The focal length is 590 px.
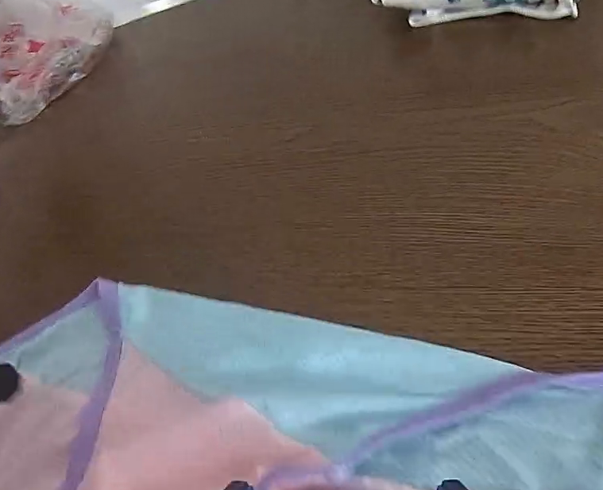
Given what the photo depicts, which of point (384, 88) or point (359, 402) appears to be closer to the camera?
point (359, 402)

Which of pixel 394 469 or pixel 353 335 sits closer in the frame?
pixel 394 469

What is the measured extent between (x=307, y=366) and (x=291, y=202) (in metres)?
0.12

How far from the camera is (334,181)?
0.35m

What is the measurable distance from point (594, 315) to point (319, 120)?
0.24m

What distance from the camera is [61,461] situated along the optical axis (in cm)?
28.8

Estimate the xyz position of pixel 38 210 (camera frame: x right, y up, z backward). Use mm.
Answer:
(-236, 39, -498)

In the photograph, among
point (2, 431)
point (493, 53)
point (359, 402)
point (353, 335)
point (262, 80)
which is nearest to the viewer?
point (359, 402)

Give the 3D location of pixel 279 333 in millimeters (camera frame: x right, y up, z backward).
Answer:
(-11, -43, -283)

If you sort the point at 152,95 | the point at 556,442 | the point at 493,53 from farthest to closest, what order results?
the point at 152,95, the point at 493,53, the point at 556,442

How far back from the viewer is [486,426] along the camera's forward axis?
21.0 centimetres

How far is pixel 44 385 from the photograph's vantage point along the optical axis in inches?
13.12

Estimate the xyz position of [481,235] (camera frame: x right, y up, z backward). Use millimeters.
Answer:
(87, 6, -280)

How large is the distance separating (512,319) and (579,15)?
27.8 centimetres

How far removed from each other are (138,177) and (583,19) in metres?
0.36

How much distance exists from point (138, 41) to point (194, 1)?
0.09 metres

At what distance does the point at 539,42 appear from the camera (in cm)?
37.8

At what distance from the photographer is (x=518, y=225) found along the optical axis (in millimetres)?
275

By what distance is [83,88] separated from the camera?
0.67m

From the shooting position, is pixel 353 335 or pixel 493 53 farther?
pixel 493 53

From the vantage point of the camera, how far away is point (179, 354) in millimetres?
302

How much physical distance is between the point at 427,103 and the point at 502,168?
0.281 feet

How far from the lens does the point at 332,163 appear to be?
14.30 inches
